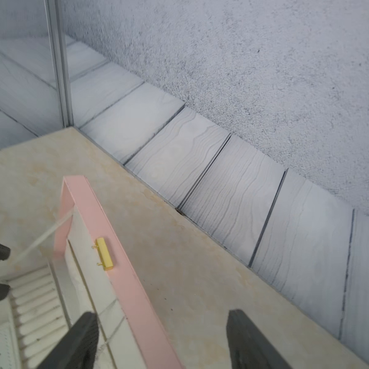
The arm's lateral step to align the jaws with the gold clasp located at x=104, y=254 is 5.8 cm to the left.
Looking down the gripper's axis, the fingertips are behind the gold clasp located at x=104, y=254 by 9.7 cm.
